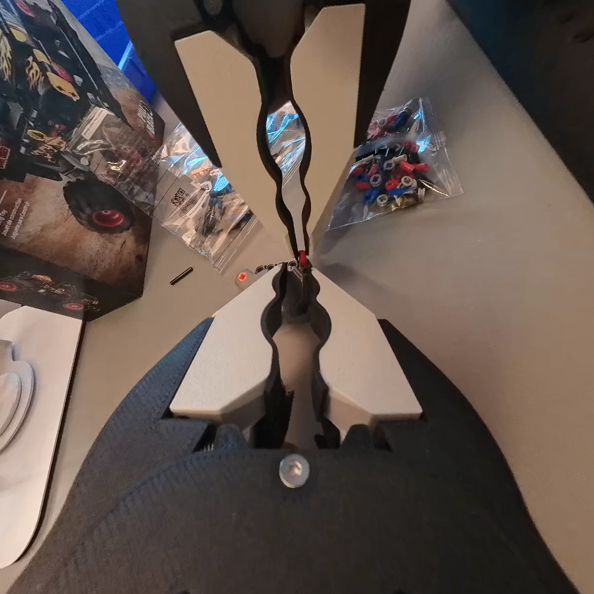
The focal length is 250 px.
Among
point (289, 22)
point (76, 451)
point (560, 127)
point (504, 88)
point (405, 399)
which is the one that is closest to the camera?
point (405, 399)

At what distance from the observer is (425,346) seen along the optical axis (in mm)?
133

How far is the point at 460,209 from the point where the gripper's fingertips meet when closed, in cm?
10.7

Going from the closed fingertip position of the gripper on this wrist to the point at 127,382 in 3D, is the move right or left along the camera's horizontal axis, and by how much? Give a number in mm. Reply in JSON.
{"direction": "left", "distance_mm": 136}

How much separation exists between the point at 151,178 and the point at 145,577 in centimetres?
25.5

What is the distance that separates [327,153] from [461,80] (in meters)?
0.167

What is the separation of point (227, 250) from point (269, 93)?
4.46 inches

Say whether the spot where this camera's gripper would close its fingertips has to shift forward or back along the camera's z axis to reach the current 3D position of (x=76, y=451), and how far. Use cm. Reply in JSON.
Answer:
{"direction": "forward", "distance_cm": 4.2}

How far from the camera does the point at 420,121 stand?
0.179 m

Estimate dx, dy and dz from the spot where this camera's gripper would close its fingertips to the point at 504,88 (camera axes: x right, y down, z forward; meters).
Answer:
(0.142, -0.127, 0.019)

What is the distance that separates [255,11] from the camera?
0.090 m

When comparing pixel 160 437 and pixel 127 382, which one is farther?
pixel 127 382

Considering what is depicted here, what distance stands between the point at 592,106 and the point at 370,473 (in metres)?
0.209

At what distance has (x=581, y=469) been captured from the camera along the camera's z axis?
3.89 inches

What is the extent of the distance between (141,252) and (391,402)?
25.9 centimetres

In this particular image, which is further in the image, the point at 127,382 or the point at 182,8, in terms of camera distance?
the point at 127,382

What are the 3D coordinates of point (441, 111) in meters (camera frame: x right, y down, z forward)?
(0.105, -0.136, 0.182)

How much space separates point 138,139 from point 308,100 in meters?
0.179

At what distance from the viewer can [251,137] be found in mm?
102

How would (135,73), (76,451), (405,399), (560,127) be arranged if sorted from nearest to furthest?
(405,399) < (560,127) < (76,451) < (135,73)

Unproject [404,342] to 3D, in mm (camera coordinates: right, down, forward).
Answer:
(36, 15, 84)

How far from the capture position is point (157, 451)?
56mm

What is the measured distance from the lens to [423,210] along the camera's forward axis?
0.528ft

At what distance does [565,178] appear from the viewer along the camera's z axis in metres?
0.137

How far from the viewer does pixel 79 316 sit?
23.2 centimetres

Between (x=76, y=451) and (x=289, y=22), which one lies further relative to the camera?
(x=76, y=451)

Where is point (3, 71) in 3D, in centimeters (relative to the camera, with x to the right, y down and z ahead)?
(-20.2, -15.5, 17.2)
